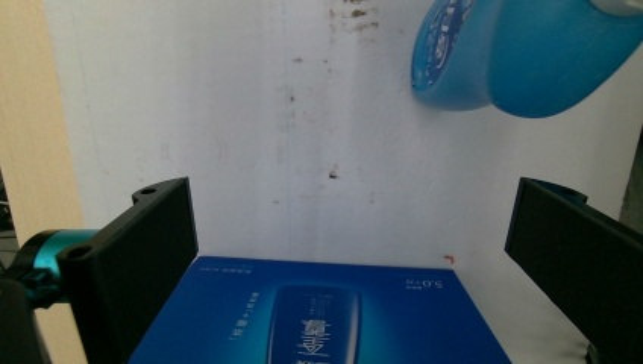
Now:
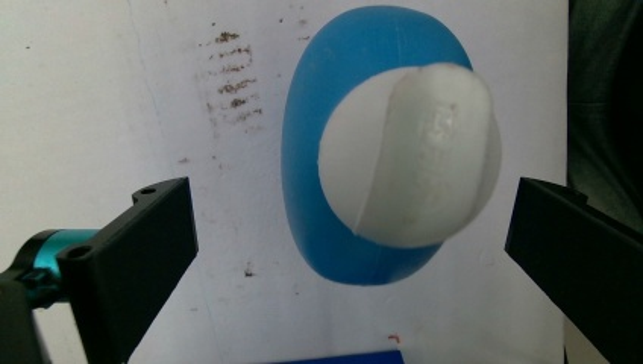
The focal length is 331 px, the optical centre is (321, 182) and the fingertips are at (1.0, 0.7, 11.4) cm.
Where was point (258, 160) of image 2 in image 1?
[365, 70]
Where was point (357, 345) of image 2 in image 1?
[415, 259]
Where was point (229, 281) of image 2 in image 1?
[314, 180]
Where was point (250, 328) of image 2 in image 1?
[323, 227]
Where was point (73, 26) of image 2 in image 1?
out of view
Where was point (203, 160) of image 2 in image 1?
[315, 62]
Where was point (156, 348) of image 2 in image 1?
[235, 232]
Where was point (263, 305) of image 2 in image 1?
[339, 207]
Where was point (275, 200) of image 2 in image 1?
[371, 110]
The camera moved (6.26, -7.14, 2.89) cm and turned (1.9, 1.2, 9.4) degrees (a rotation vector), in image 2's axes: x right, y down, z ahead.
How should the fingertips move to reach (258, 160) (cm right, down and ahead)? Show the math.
In image 1: (365, 70)
Lens distortion: small
Corrected for the turn = (365, 70) rotated by (-1.9, -1.2, -9.4) degrees = (340, 77)
Disparity in y = 77 - 160 = -83 px
Pixels from centre = 77 - 182 = -105 px
Depth = (focal length * move down - pixels from centre * move ahead) / disparity = (331 * (-7.14) - (-105) * 2.89) / (-83) = (-2363.34 - (-303.45)) / (-83) = -2059.89 / (-83) = 24.8 cm
Right of the camera = (x - centre x) * depth / focal length = (258 - 321) * 24.8 / 331 = -4.7 cm
Down from the camera = (y - centre y) * depth / focal length = (160 - 182) * 24.8 / 331 = -1.6 cm
Offset = (right, down, depth) - fingertips = (-4.7, -1.6, 24.8) - (1.0, 0.7, 11.4) = (-5.7, -2.3, 13.4) cm
Is that point where the fingertips would close? no
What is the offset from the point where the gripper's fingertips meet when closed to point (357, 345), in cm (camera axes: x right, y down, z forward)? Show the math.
In image 1: (415, 259)
Lens distortion: small
Corrected for the turn = (415, 259) rotated by (-1.9, -1.2, -9.4) degrees = (420, 254)
Disparity in y = 254 - 345 = -91 px
Pixels from centre = 254 - 182 = 72 px
Depth = (focal length * move down - pixels from centre * move ahead) / disparity = (331 * (-7.14) - 72 * 2.89) / (-91) = (-2363.34 - 208.08) / (-91) = -2571.42 / (-91) = 28.3 cm
Right of the camera = (x - centre x) * depth / focal length = (357 - 321) * 28.3 / 331 = 3.1 cm
Down from the camera = (y - centre y) * depth / focal length = (345 - 182) * 28.3 / 331 = 13.9 cm
Offset = (right, down, depth) - fingertips = (3.1, 13.9, 28.3) - (1.0, 0.7, 11.4) = (2.1, 13.2, 16.9) cm
Is that point where the fingertips would close? no
